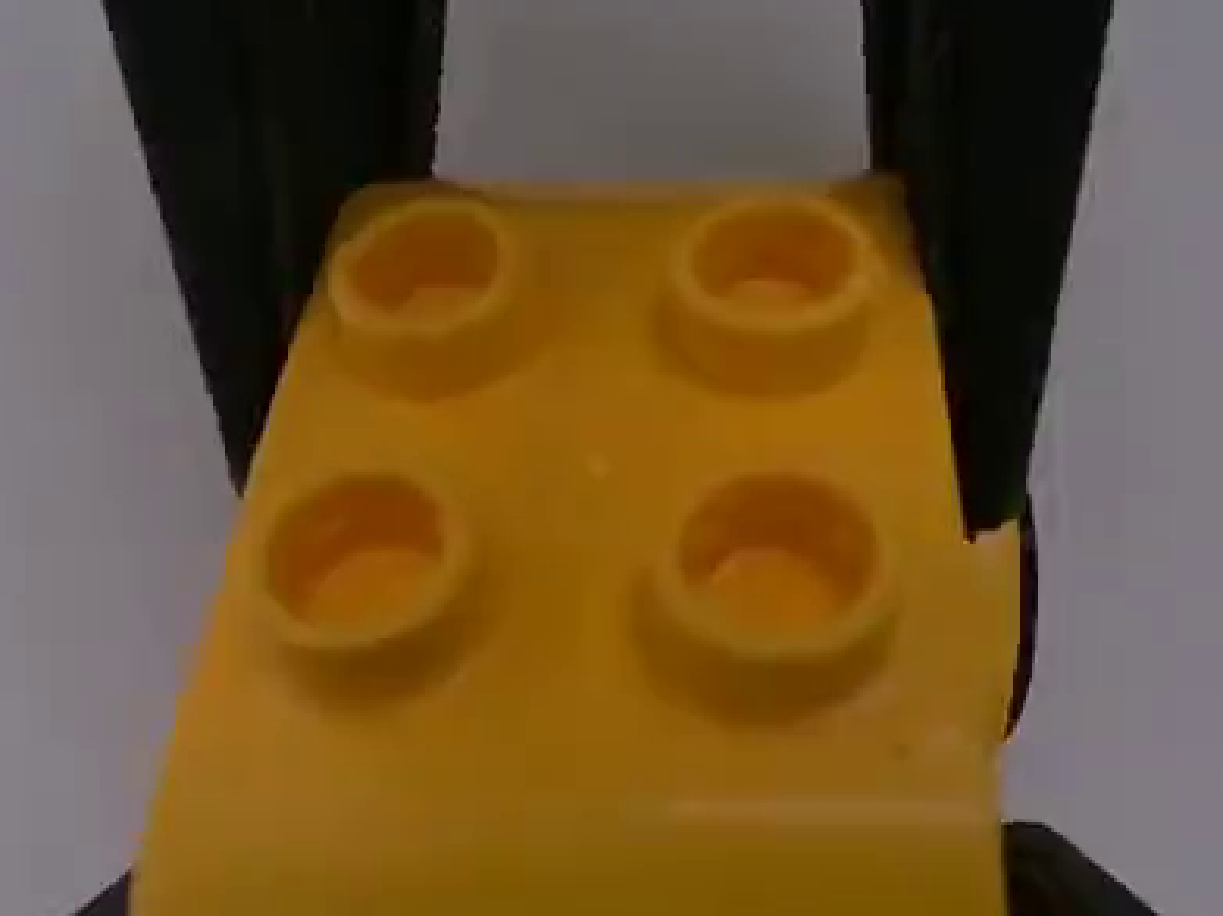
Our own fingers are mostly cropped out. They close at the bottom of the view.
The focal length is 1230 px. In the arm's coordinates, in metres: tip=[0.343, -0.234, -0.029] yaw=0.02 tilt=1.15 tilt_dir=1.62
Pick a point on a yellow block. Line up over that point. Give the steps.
Yellow block: at (570, 864)
Where the gripper would land: (608, 898)
Error right in the image ≈ 0.002 m
Error up in the image ≈ -0.015 m, after correcting for the viewing angle (in raw pixels, the point is above the landing spot)
Image right, in the arm's axes = (cos(yaw), sin(yaw)) = (cos(0.02), sin(0.02)) = (1.000, 0.020)
Image up, in the arm's axes = (-sin(yaw), cos(yaw)) = (-0.020, 1.000)
Move = error right * image right + error up * image up = 0.002 * (1.000, 0.020) + (-0.015) * (-0.020, 1.000) = (0.002, -0.015) m
New position = tip + move = (0.343, -0.234) + (0.002, -0.015) = (0.345, -0.249) m
Distance to move = sqrt(0.002^2 + (-0.015)^2) = 0.015 m
Lined up before moving (within 0.02 m)? 0.015 < 0.02, so yes
